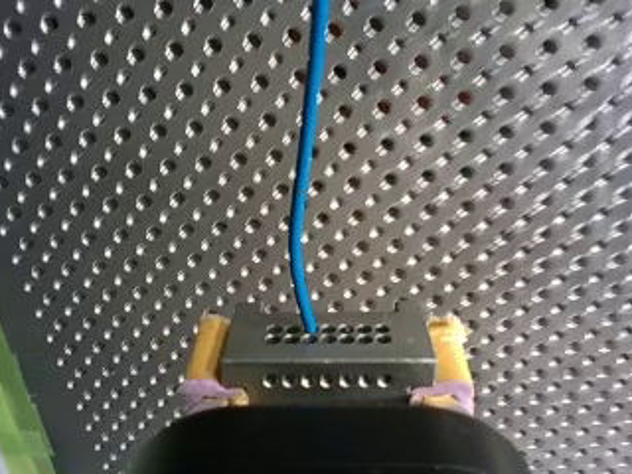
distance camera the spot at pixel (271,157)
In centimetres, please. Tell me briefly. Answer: The spot at pixel (271,157) sits 32.4 centimetres from the camera.
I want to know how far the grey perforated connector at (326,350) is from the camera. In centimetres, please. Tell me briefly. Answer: The depth of the grey perforated connector at (326,350) is 11.4 centimetres.
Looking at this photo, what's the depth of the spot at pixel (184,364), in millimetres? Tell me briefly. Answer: From the lens, the spot at pixel (184,364) is about 392 millimetres away.
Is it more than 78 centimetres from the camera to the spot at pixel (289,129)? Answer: no
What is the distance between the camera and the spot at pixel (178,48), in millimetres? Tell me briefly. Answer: Along the camera's viewing axis, the spot at pixel (178,48) is 302 millimetres out.
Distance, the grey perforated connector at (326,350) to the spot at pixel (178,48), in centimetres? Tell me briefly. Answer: The grey perforated connector at (326,350) and the spot at pixel (178,48) are 23.2 centimetres apart.
